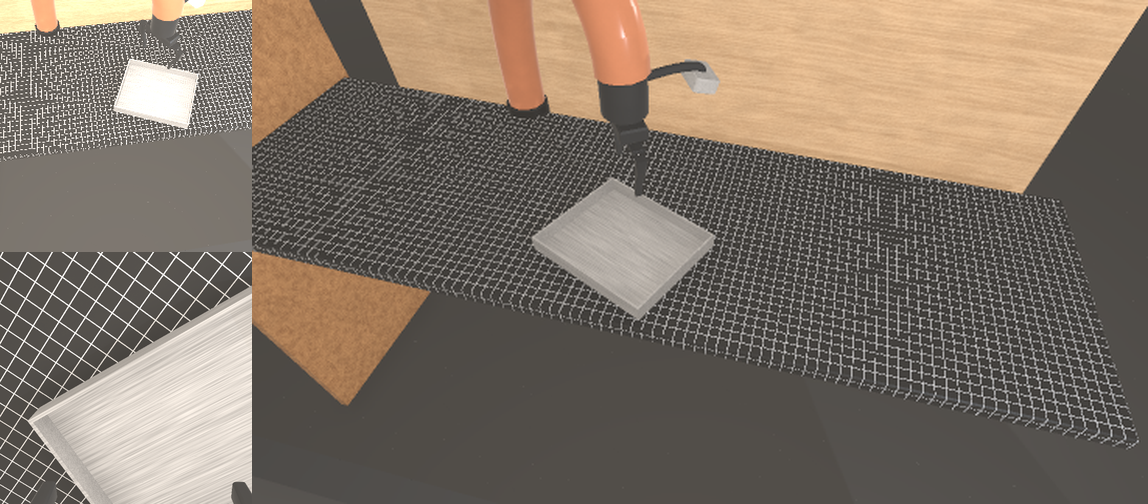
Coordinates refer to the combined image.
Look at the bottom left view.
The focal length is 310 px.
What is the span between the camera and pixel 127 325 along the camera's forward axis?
0.875ft

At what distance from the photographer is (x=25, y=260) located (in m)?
0.26

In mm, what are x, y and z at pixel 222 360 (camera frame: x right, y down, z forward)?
(85, -15, 265)

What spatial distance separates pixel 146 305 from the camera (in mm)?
259

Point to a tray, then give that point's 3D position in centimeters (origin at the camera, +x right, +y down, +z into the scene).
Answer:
[214, 417], at (8.3, 3.7, 28.3)

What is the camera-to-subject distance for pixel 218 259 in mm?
242

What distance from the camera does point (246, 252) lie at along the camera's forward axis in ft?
0.78

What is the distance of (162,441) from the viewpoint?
296 millimetres

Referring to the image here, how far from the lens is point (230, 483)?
0.997 feet

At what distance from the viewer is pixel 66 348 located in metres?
0.28
